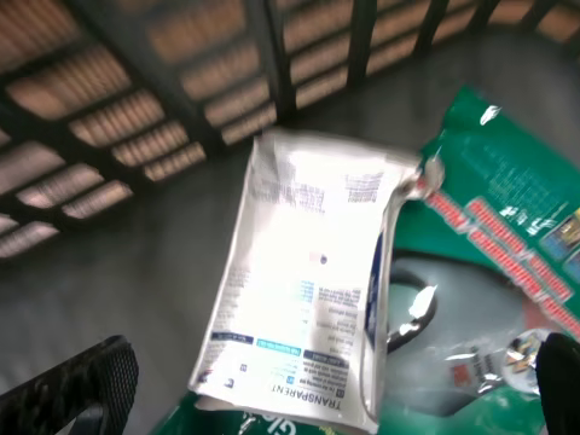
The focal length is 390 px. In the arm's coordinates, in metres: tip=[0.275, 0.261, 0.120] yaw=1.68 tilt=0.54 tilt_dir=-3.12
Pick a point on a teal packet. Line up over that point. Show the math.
Teal packet: pixel (520, 219)
Spot straight below the gripper: (327, 311)
Gap right in the image ≈ 0.090 m
Gap up in the image ≈ 0.041 m
Image right, in the arm's axes = (cos(yaw), sin(yaw)) = (cos(1.68), sin(1.68)) = (-0.109, 0.994)
Image up, in the arm's axes = (-sin(yaw), cos(yaw)) = (-0.994, -0.109)
Move = gap right × image right + gap up × image up = 0.090 × (-0.109, 0.994) + 0.041 × (-0.994, -0.109) = (-0.051, 0.085) m
New position = tip + move = (0.275, 0.261) + (-0.051, 0.085) = (0.224, 0.346) m
Distance to move = √((-0.051)² + 0.085²) = 0.099 m
Lined up already (within 0.02 m)? 0.099 ≥ 0.02, so no
